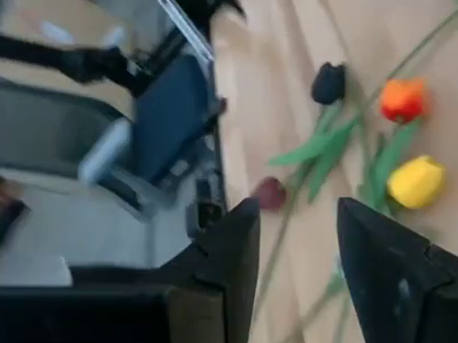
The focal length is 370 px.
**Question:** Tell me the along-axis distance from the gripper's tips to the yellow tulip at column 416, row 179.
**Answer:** About 16.5 cm.

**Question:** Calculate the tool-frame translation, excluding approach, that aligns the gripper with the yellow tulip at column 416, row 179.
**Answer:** The alignment correction needed for the yellow tulip at column 416, row 179 in the gripper frame is 11.1 cm right and 6.7 cm down.

